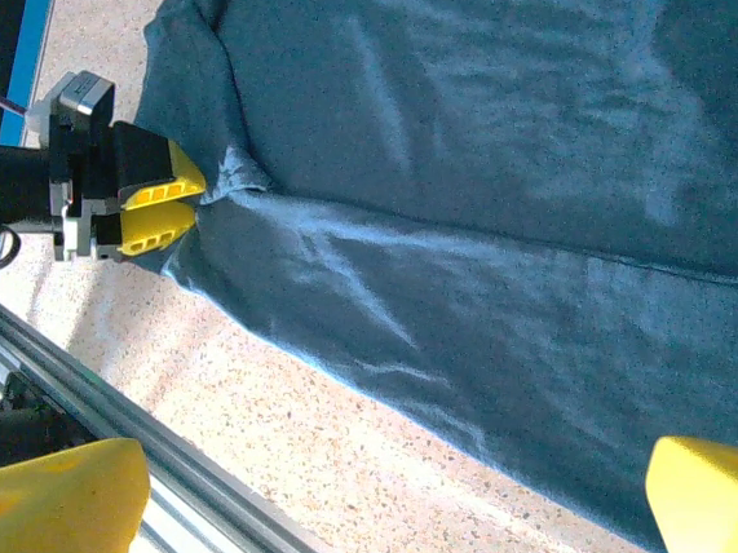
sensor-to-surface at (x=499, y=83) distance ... 0.276 m.
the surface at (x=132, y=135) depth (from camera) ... 0.345 m.
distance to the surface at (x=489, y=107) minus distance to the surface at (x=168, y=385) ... -0.144 m.
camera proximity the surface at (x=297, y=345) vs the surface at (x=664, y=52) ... The surface at (x=664, y=52).
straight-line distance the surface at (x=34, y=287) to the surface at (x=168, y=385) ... 0.268 m.
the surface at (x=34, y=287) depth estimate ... 0.572 m.
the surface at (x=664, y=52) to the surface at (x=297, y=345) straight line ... 0.264 m.
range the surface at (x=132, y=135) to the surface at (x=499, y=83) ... 0.242 m.
